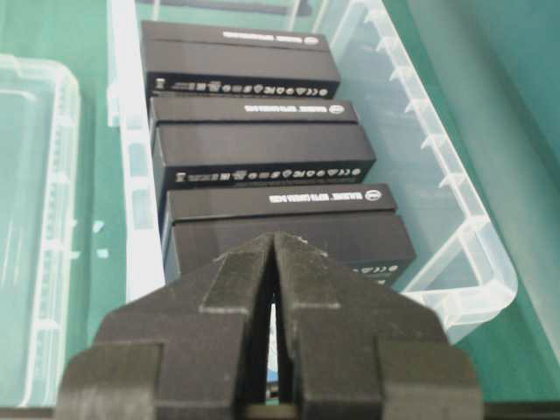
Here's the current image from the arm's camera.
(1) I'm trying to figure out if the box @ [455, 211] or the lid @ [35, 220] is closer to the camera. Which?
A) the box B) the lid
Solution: A) the box
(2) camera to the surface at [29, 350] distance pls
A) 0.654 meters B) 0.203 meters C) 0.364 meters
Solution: C) 0.364 meters
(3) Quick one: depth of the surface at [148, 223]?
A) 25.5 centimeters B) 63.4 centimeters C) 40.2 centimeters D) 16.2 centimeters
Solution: A) 25.5 centimeters
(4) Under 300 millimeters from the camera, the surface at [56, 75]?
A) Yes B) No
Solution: B) No
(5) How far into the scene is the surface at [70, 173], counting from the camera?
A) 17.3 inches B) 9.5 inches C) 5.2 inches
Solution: A) 17.3 inches
